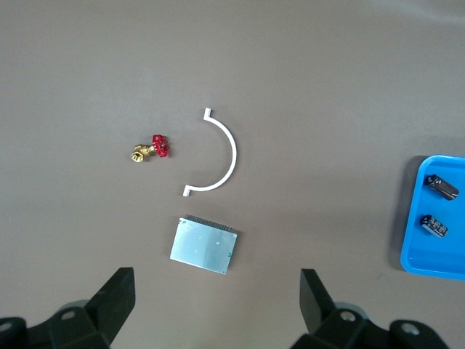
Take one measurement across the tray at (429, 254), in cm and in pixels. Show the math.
True size ≈ 26.3 cm
Opposite edges: (432, 155), (432, 275)
Apparent size = 275 − 155 = 120 px
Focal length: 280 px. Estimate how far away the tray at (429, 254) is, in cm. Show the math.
Depth = focal length × true size / apparent size = 280 × 26.3 / 120 = 61.4 cm
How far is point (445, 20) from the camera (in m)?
0.57
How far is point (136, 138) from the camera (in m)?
0.63
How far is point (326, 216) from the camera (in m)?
0.64
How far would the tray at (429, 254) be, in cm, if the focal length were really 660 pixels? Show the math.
Depth = focal length × true size / apparent size = 660 × 26.3 / 120 = 144.7 cm
